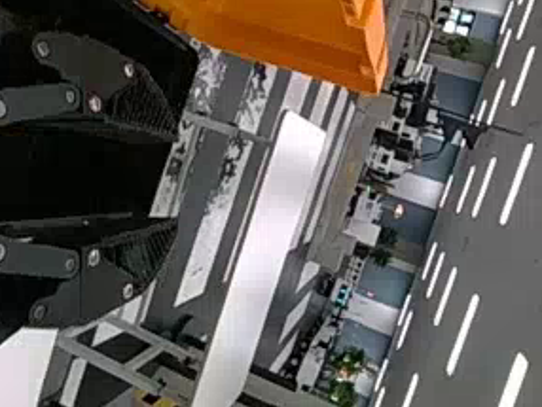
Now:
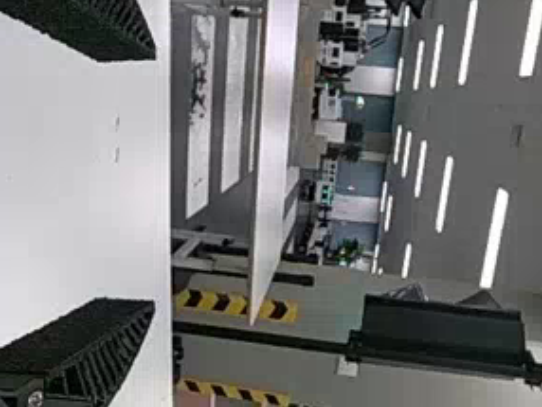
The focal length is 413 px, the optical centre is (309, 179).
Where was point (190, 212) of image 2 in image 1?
[181, 300]
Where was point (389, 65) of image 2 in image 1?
[438, 179]
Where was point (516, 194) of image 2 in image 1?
[535, 366]
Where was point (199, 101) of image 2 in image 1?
[222, 192]
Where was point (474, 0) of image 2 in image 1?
[530, 145]
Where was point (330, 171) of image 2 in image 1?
[355, 269]
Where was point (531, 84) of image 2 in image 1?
out of view
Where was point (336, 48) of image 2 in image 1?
[386, 155]
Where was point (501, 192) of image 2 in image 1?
[520, 359]
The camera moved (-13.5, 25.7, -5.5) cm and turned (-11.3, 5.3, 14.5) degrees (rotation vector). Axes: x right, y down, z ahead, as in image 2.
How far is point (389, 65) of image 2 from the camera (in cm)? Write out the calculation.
In image 1: (438, 179)
Lens distortion: small
Without the rotation = (438, 179) rotated by (11.3, -5.3, -14.5) degrees = (386, 70)
Disparity in y = 70 - 65 = 5 px, too small to triangulate
Depth by eye ≈ 1169.7 cm
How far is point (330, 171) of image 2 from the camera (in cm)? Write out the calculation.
In image 1: (355, 269)
Lens distortion: small
Without the rotation = (355, 269) rotated by (11.3, -5.3, -14.5) degrees = (327, 177)
Disparity in y = 177 - 171 = 6 px, too small to triangulate
Depth by eye ≈ 1227.3 cm
